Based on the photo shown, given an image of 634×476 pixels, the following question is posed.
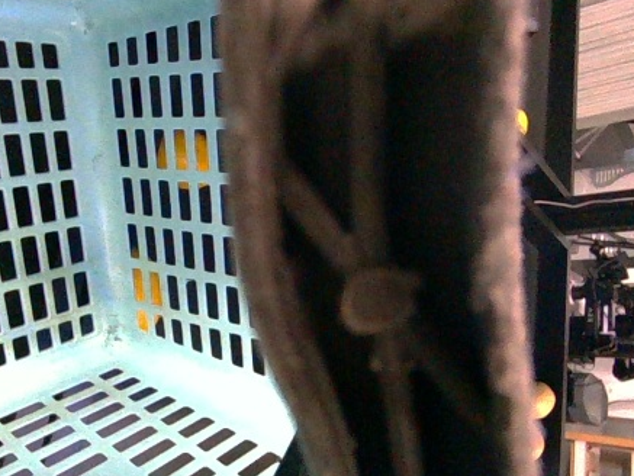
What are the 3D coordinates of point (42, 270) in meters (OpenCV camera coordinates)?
(-0.151, 0.018, 0.315)

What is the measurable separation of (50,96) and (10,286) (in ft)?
0.337

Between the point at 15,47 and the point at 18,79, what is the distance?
0.049ft

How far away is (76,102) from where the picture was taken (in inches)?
12.32

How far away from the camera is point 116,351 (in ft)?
1.128

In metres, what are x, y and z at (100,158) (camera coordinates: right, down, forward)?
(-0.121, -0.044, 0.323)

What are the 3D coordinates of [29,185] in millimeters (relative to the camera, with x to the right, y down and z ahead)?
(-152, -28, 303)

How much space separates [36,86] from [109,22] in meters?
0.050

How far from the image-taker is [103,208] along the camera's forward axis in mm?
332

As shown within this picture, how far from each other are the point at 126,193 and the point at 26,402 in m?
0.126

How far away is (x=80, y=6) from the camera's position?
28.7 cm

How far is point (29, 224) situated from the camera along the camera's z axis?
1.004 feet

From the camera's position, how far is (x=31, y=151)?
30.2 cm

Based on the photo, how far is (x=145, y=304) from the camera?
1.107 feet

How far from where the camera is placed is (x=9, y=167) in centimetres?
29.4

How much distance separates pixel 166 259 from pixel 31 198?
0.077 meters

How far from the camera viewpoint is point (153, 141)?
0.299 m

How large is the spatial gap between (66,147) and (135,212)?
0.052 m
